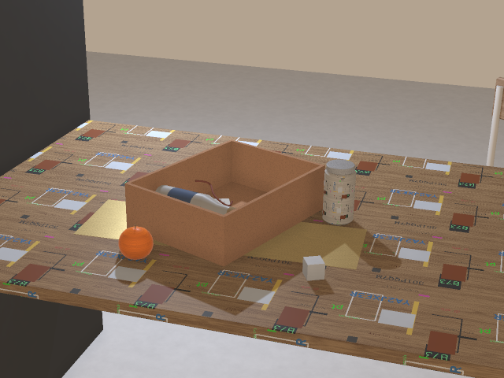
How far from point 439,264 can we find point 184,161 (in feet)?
2.22

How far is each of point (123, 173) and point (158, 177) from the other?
32.7 cm

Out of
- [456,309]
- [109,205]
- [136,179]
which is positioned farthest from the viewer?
[109,205]

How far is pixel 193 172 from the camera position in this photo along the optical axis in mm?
2160

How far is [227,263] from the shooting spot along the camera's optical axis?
1.86 meters

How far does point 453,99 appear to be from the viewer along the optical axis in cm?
592.5

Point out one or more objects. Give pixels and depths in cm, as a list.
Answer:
- jar [339, 192]: 202.1 cm

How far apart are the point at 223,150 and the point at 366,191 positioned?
400 millimetres

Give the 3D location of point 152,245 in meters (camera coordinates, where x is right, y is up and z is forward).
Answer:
(-0.221, -0.125, 1.872)

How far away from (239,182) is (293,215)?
0.29 metres

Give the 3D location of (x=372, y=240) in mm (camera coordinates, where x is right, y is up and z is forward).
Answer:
(283, -122, 1989)

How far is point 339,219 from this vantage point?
6.720 ft

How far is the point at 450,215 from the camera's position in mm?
2129

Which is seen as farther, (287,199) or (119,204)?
(119,204)

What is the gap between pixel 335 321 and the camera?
1.65 m

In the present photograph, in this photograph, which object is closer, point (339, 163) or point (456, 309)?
point (456, 309)

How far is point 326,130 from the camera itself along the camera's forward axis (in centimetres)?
526.3

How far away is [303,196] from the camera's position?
81.00 inches
